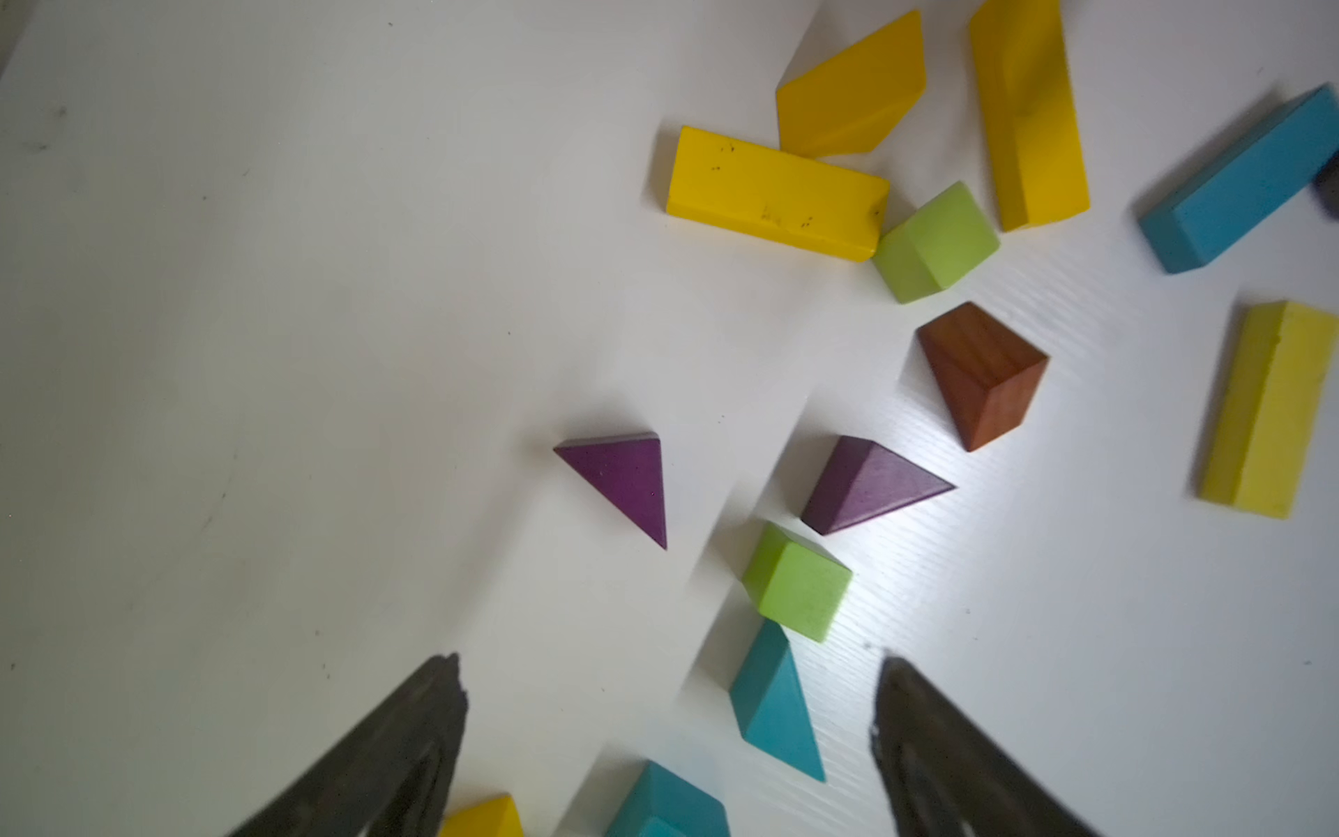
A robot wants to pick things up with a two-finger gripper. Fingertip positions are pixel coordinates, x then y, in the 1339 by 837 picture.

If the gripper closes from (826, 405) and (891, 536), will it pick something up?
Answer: Yes

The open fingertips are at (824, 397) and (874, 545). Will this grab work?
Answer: Yes

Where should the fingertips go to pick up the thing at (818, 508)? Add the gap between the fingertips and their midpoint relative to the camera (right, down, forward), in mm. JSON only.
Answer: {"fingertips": [[840, 410], [873, 526]], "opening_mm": 51, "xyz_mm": [82, 21, 204]}

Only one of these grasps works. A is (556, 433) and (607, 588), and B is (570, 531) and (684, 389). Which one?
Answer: B

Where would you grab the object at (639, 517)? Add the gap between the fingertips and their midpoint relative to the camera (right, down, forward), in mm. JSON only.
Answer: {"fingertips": [[595, 515], [673, 417]], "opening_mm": 52, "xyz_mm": [-14, 20, 202]}

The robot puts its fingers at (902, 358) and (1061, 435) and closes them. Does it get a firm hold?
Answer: No

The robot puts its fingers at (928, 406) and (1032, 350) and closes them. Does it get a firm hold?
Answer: Yes

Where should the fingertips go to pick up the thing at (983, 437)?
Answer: [[895, 408], [1070, 386]]

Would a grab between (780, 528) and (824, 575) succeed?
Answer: No

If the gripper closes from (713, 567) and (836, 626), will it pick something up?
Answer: Yes

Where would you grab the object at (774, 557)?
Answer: [[712, 513], [851, 640]]

